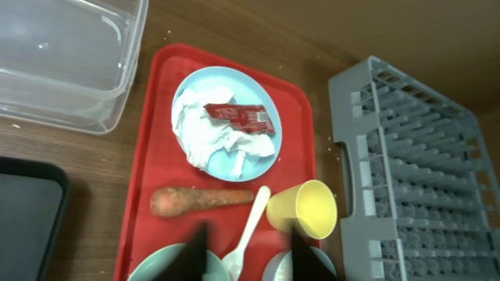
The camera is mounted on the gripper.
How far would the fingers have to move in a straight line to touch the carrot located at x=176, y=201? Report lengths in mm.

223 millimetres

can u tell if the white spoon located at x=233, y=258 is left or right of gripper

left

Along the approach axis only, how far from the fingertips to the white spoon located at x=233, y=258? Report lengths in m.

0.164 metres

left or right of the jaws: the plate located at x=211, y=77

left

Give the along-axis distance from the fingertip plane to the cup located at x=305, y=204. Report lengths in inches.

9.1 inches

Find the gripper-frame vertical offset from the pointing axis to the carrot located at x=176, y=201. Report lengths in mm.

down by 122 millimetres

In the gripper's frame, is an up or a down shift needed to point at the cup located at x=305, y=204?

down

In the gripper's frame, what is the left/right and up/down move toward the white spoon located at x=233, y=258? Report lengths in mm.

left by 23 millimetres and down by 219 millimetres

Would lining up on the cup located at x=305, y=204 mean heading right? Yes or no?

yes

